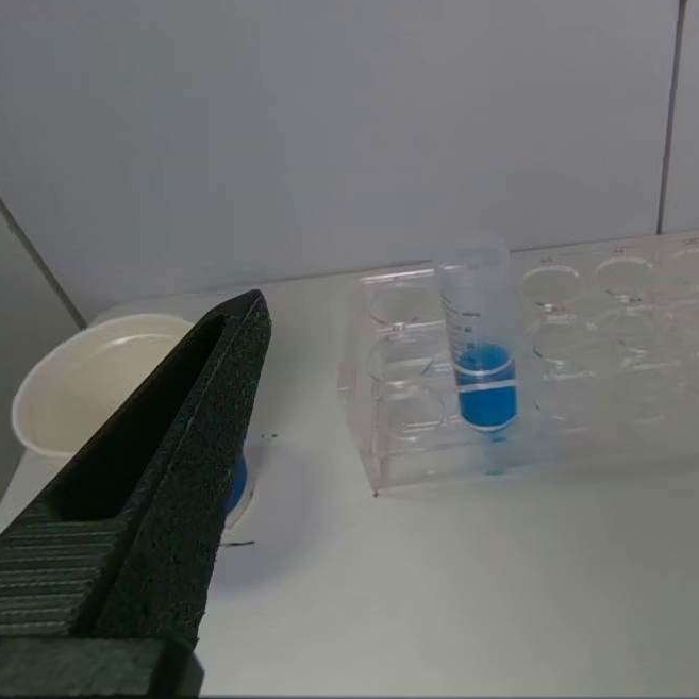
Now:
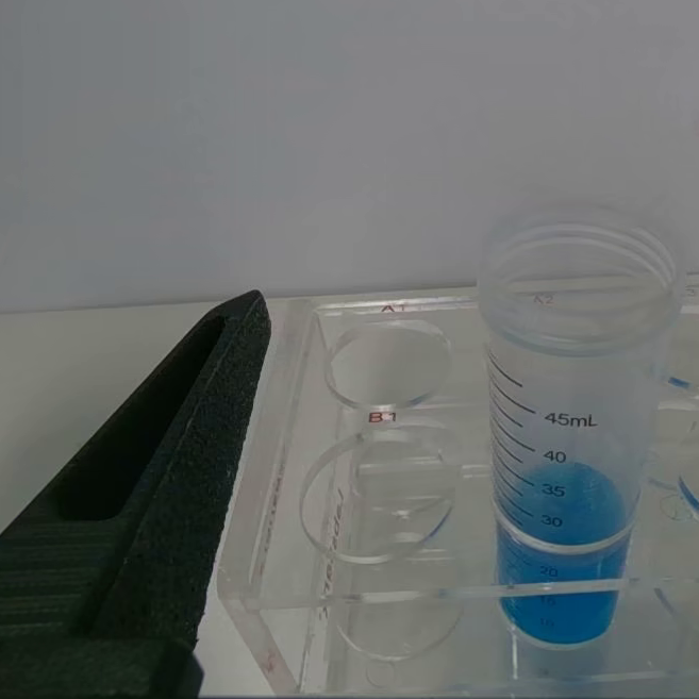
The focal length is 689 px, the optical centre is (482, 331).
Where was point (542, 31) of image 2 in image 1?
[473, 108]
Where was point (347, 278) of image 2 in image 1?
[366, 259]
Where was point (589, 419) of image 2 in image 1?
[478, 314]
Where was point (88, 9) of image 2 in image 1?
[209, 114]
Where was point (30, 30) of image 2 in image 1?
[175, 128]
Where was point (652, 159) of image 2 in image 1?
[550, 173]
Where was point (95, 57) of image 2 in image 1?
[211, 140]
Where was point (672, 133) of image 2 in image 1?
[560, 158]
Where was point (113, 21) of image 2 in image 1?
[223, 120]
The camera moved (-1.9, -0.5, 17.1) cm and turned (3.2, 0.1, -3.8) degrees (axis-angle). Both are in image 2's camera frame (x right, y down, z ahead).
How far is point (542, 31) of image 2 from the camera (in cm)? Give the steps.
In image 1: (473, 108)
Lens distortion: small
Without the rotation = (473, 108) rotated by (-3.2, -0.1, 3.8) degrees = (485, 150)
Parallax in y = 150 - 31 = 119 px
Pixels from centre = 150 - 331 = -181 px
Depth = (focal length × move down - pixels from centre × move ahead) / parallax = (689 × (-0.5) - (-181) × 17.1) / 119 = (-344.5 - (-3095.1)) / 119 = 2750.6 / 119 = 23.1 cm
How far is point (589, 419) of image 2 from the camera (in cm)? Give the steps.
In image 1: (478, 314)
Lens distortion: small
Without the rotation = (478, 314) rotated by (-3.2, -0.1, 3.8) degrees = (477, 352)
Parallax in x = 477 - 589 = -112 px
Pixels from centre = 477 - 482 = -5 px
Depth = (focal length × move right - pixels from centre × move ahead) / parallax = (689 × (-1.9) - (-5) × 17.1) / (-112) = (-1309.1 - (-85.5)) / (-112) = -1223.6 / (-112) = 10.9 cm
